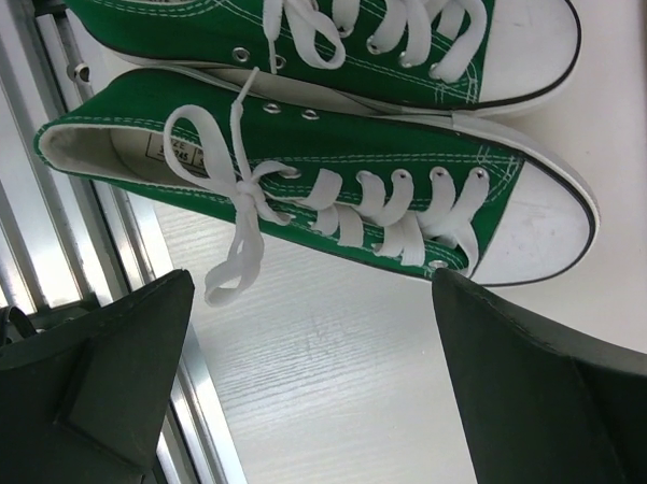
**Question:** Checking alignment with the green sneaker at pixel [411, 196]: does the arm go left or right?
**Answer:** right

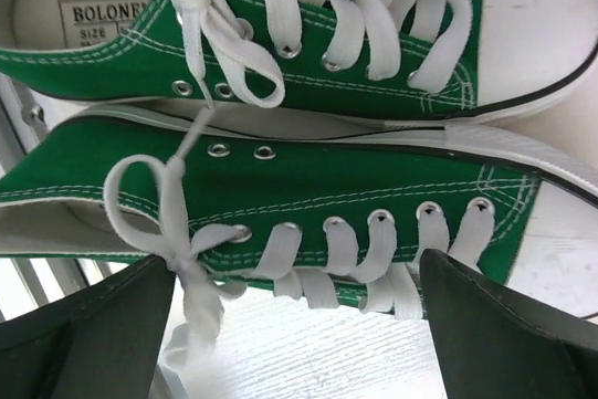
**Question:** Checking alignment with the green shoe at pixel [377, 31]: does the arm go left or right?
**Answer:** right

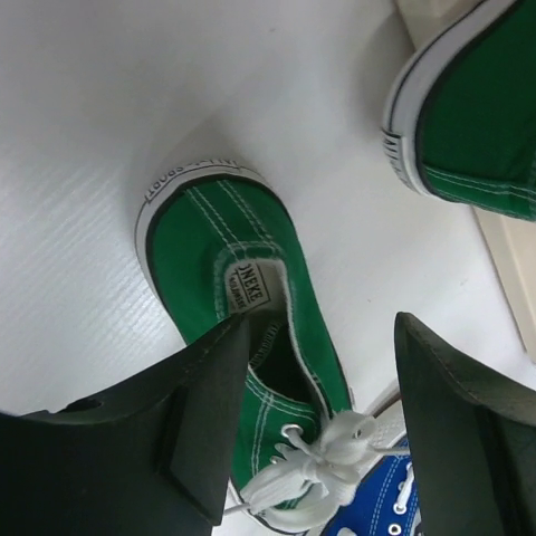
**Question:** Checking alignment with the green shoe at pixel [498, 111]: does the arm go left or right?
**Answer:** right

